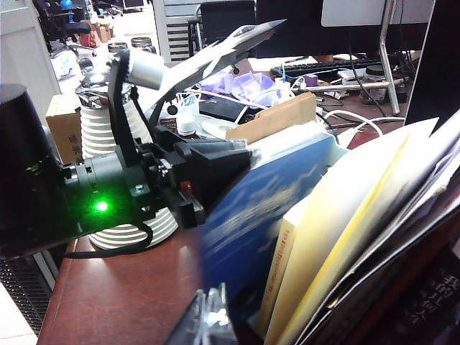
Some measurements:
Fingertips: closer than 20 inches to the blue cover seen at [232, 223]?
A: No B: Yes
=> B
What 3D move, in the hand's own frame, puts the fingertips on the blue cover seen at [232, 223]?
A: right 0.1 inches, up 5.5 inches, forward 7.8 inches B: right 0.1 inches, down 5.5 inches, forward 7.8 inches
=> B
